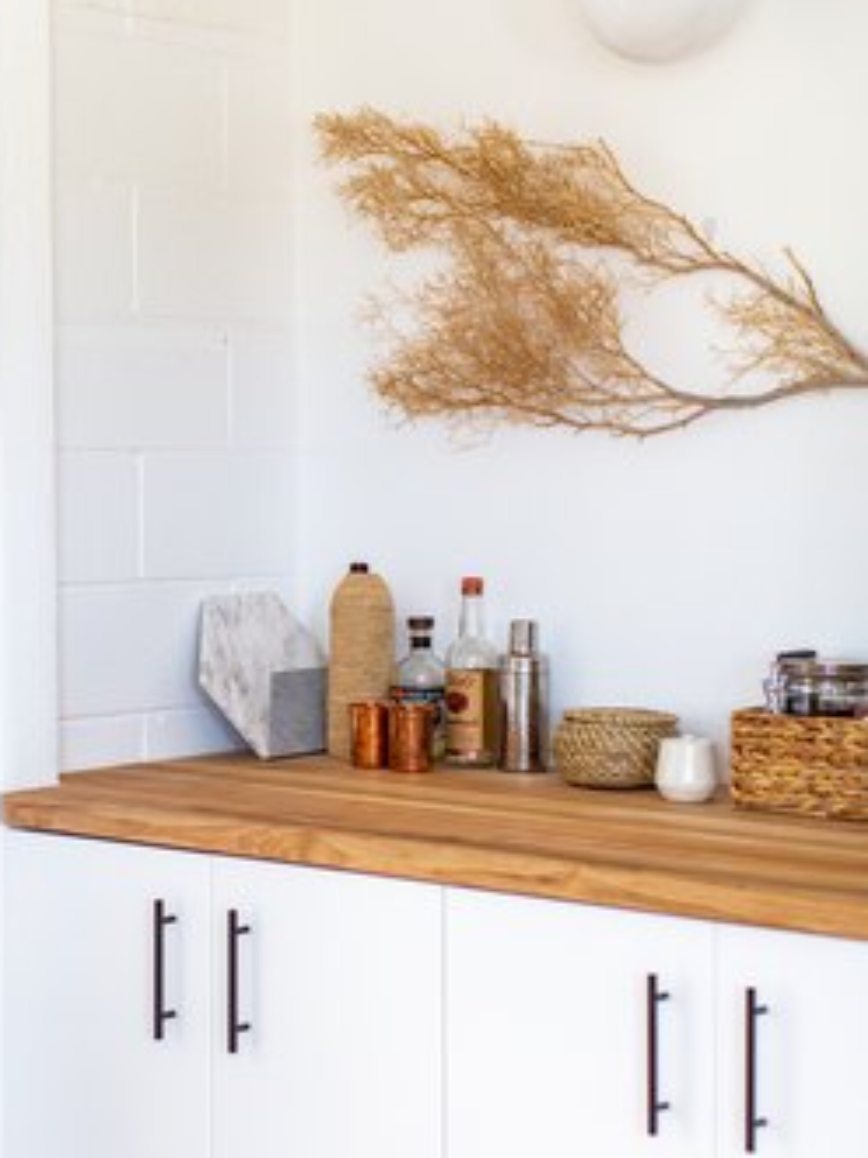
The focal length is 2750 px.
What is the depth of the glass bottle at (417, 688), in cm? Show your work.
Opposite edges: (431, 616), (431, 757)
Actual size ≈ 20.1 cm
Apparent size = 757 − 616 = 141 px
Distance from the camera = focal length × actual size / apparent size = 2750 × 20.1 / 141 = 392.0 cm
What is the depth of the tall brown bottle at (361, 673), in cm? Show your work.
Opposite edges: (349, 567), (349, 758)
Actual size ≈ 27.5 cm
Apparent size = 758 − 567 = 191 px
Distance from the camera = focal length × actual size / apparent size = 2750 × 27.5 / 191 = 395.9 cm
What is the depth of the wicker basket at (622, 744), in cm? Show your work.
Opposite edges: (554, 732), (676, 732)
Actual size ≈ 16.0 cm
Apparent size = 676 − 554 = 122 px
Distance from the camera = focal length × actual size / apparent size = 2750 × 16.0 / 122 = 360.7 cm
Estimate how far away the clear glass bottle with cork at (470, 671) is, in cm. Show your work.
Opposite edges: (473, 575), (472, 767)
Actual size ≈ 26.9 cm
Apparent size = √((473 − 472)² + (767 − 575)²) = 192 px
Distance from the camera = focal length × actual size / apparent size = 2750 × 26.9 / 192 = 385.3 cm
